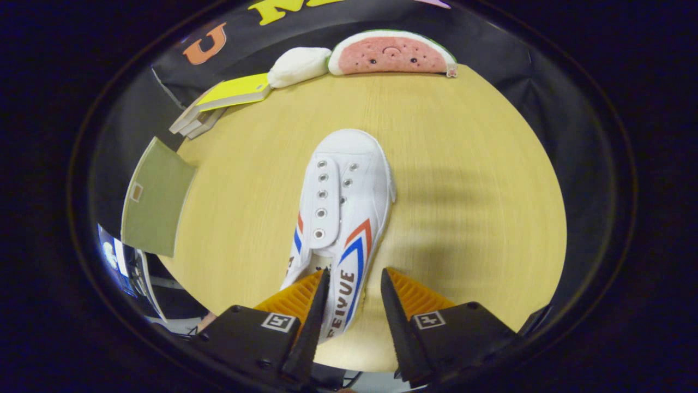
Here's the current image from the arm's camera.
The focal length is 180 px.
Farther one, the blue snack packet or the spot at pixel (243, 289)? I can't spot any blue snack packet.
